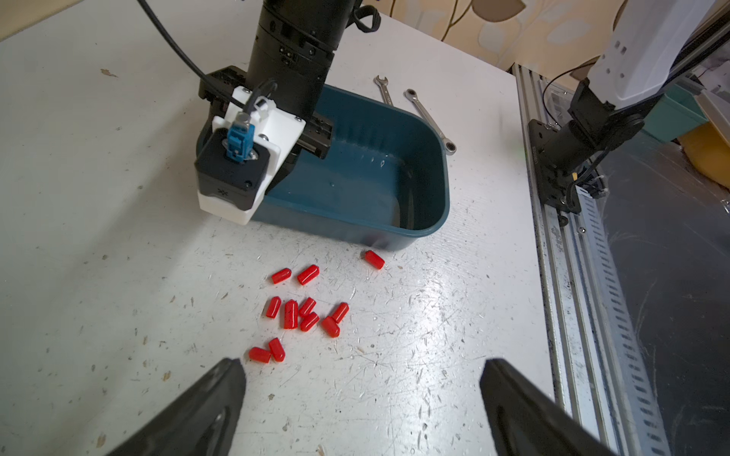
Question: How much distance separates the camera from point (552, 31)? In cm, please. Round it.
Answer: The camera is 57 centimeters from point (552, 31).

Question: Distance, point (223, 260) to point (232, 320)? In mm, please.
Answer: It's about 55 millimeters.

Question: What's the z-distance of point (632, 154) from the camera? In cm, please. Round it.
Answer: Looks like 56 centimeters.

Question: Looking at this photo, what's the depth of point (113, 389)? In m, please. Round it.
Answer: It's 0.18 meters away.

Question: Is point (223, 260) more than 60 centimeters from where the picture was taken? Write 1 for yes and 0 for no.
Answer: 0

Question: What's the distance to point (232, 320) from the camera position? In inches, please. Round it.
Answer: Around 9 inches.

